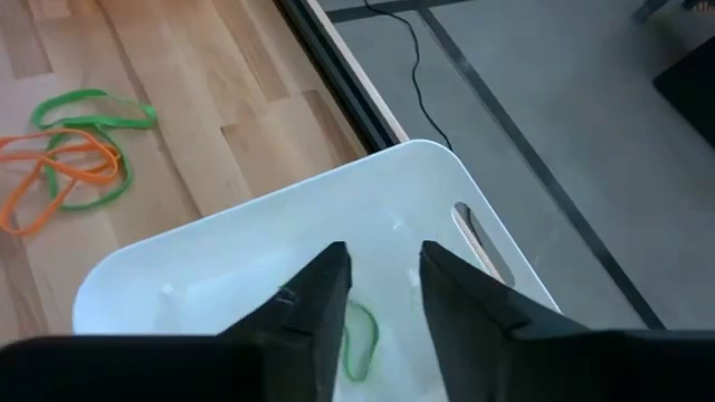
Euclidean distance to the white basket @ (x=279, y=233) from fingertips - 12.0cm
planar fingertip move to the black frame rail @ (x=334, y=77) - left by 2.9cm / up by 4.4cm
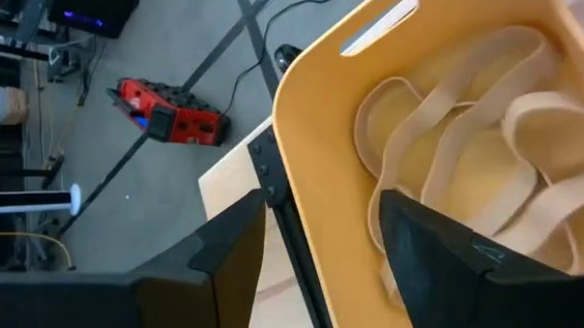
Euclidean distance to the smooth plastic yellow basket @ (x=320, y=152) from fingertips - 9.2cm
